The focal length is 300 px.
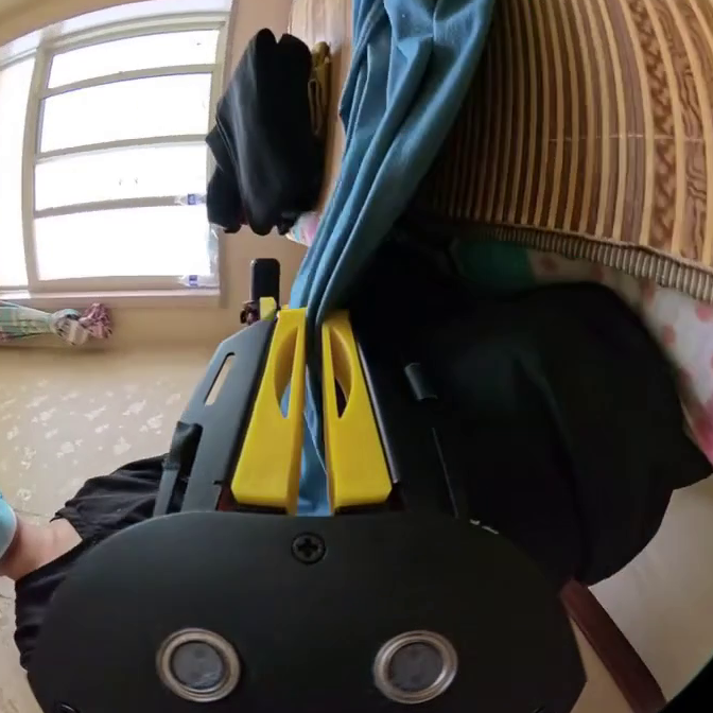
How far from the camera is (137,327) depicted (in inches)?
65.71

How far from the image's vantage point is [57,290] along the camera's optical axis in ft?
4.818

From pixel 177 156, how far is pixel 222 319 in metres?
1.193

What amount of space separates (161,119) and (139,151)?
0.273 metres

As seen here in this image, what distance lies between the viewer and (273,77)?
0.415 m

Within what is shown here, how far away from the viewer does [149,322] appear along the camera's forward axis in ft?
5.539

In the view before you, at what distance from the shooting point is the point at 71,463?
828 mm

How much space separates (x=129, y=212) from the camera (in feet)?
4.890

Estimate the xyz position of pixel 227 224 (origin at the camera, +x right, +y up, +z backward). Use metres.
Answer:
(-0.394, 0.408, -0.802)

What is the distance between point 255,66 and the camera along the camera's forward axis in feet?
1.277

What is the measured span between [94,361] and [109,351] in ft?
0.515

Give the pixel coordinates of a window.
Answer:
(117, 150)

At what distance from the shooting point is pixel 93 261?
153.3cm

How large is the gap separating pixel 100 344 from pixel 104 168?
4.208 ft

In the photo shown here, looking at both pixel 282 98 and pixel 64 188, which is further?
pixel 64 188

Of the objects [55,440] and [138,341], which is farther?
[138,341]

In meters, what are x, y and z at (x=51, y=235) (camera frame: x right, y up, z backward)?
(-2.259, 0.852, -1.312)
